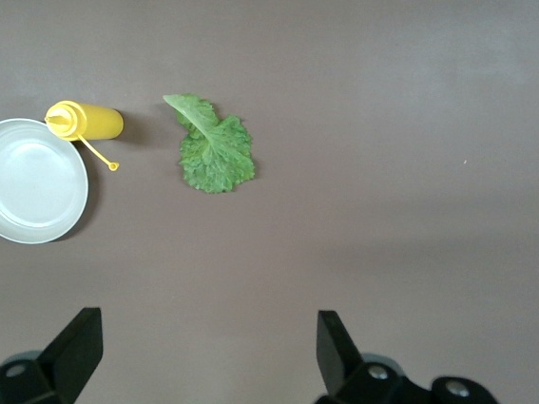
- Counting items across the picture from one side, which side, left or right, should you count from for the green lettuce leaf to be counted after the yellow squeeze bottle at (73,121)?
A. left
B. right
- A.
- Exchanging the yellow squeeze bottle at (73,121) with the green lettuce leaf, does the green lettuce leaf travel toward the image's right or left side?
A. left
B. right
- A.
